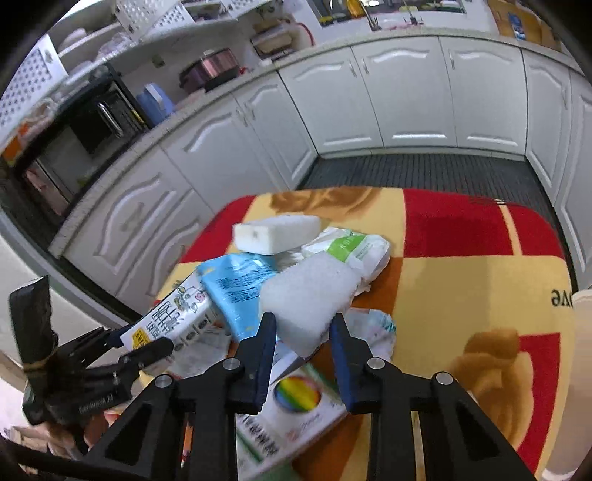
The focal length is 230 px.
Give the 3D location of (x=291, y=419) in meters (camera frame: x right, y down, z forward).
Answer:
(-0.004, 0.101, 0.122)

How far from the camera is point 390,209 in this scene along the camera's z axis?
10.11 inches

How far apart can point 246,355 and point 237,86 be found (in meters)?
1.098

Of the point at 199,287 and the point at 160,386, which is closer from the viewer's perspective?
the point at 160,386

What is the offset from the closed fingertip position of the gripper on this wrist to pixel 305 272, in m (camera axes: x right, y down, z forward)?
(0.003, -0.031, 0.006)

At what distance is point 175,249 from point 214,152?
39.8 centimetres

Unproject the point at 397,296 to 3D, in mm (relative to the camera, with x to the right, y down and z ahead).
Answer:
(90, 30, 193)

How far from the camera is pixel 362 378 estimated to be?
0.072m

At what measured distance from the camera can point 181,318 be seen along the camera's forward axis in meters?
0.184

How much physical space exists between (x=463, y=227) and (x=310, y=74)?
49.17 inches

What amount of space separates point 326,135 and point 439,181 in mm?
747

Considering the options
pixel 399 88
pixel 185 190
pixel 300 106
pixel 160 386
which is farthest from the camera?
pixel 300 106

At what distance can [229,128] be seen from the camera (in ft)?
2.646

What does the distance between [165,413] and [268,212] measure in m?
0.336

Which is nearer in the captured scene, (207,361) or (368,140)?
(207,361)

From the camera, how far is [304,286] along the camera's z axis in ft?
0.417

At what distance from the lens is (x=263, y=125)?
3.184ft

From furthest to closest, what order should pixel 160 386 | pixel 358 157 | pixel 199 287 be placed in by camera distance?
pixel 358 157, pixel 199 287, pixel 160 386

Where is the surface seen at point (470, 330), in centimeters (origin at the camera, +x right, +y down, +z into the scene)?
(14.2, 5.5, 14.3)

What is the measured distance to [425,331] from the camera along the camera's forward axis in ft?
0.533

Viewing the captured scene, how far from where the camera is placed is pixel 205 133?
28.17 inches

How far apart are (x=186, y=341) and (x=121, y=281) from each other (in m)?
0.545

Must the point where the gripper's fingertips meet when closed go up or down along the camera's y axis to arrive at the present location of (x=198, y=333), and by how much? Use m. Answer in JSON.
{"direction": "down", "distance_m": 0.030}

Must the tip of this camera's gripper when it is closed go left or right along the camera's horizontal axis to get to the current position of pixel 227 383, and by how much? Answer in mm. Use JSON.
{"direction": "left", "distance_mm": 25}

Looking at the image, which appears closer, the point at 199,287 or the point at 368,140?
the point at 199,287

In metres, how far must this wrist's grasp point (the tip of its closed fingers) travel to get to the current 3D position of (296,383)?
0.054

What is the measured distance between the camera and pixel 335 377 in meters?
0.156
